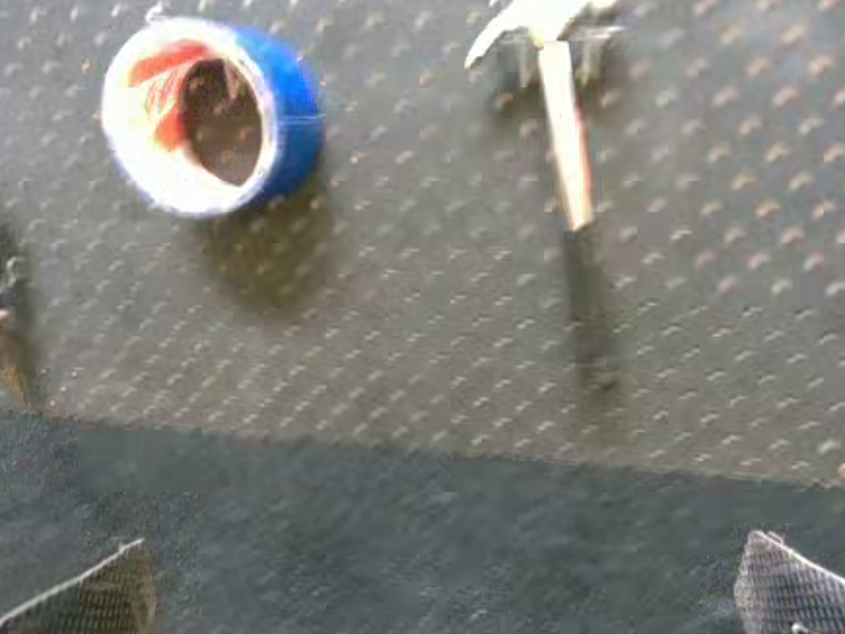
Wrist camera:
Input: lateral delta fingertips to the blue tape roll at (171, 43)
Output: Left 13.6 cm
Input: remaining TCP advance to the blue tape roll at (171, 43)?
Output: Approximately 25.9 cm
